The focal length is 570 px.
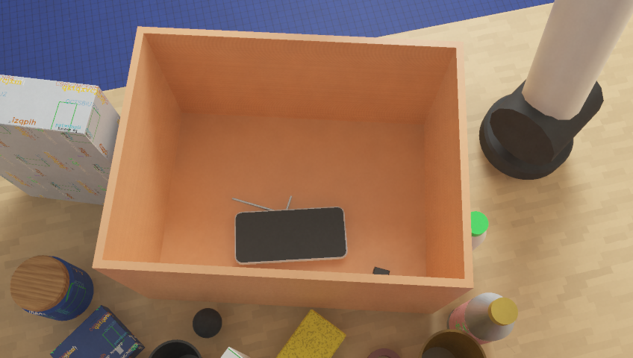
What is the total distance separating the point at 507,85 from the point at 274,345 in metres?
0.547

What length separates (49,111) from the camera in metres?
0.601

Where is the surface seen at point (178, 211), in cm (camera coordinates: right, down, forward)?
(-20.5, 4.8, 84.9)

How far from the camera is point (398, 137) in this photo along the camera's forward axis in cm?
89.2

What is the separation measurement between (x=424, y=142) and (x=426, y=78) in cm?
14.5

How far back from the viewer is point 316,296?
707 mm

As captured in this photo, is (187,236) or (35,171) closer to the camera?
(35,171)

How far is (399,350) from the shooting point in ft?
2.576

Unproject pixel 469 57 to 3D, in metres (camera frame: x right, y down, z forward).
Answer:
(0.253, -0.200, 0.945)

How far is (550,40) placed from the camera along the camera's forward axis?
2.131 ft

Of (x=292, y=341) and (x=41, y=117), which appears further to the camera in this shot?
(x=292, y=341)

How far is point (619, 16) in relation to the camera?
58.0cm

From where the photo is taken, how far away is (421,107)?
0.845 m

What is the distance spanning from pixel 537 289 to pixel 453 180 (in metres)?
0.259

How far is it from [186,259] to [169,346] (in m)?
0.142

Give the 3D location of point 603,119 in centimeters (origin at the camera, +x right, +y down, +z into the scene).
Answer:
(45.5, -9.4, 90.7)

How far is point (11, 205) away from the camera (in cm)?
85.5

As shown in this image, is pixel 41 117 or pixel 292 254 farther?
pixel 292 254

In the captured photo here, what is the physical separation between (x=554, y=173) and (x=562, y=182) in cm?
1.8

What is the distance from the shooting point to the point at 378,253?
829 millimetres

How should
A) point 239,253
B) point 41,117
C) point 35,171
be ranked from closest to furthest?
point 41,117
point 35,171
point 239,253

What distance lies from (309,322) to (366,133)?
0.305m

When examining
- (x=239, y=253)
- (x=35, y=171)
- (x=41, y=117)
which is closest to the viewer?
(x=41, y=117)
